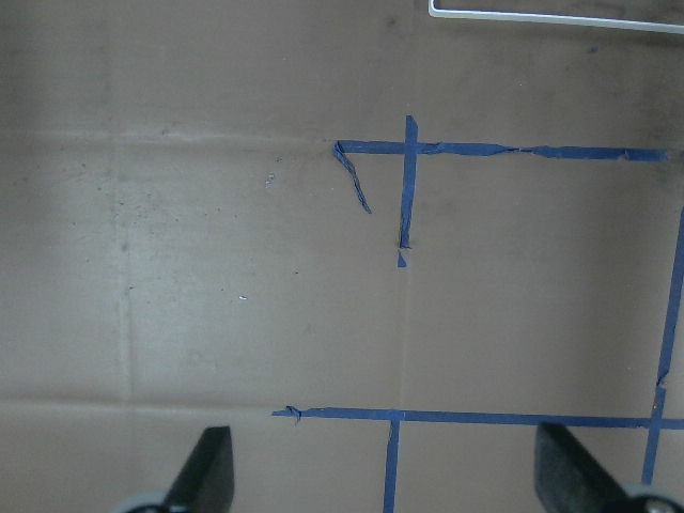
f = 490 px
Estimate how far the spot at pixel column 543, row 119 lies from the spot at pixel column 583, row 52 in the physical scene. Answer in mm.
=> About 60 mm.
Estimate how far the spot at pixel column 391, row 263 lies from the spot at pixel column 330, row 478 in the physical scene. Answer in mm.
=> About 215 mm.
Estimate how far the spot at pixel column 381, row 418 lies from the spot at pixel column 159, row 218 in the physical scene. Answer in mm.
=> About 268 mm.
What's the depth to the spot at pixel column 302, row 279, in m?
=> About 0.437 m.
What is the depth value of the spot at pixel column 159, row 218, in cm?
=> About 42.9 cm.
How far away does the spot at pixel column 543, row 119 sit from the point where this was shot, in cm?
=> About 41.1 cm.
